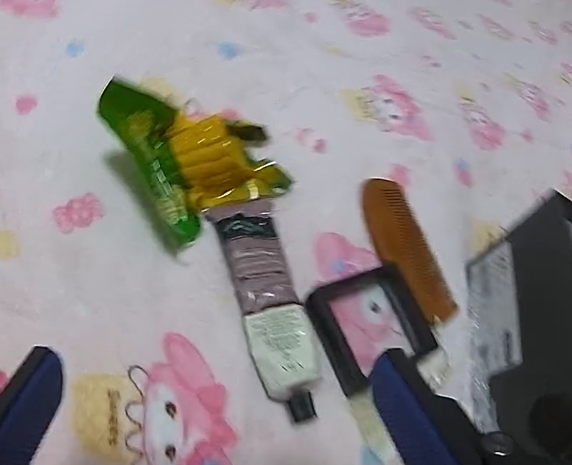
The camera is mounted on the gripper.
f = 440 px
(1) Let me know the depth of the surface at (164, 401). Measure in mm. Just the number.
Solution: 205
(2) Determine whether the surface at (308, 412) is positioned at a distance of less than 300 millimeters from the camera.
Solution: Yes
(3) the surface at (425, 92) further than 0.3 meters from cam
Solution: Yes
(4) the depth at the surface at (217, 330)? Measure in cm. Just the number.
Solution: 23.7
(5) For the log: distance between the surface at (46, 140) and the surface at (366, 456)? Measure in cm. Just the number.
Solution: 27.7
